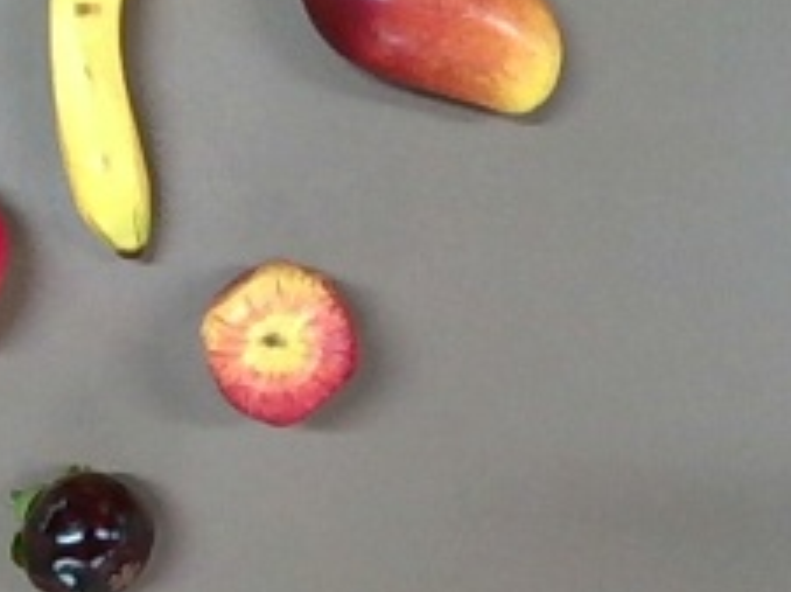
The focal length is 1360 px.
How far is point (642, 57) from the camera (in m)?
0.616
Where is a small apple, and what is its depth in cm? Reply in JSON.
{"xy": [281, 352], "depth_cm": 57.3}
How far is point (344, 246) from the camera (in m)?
0.631
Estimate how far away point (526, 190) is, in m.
0.625
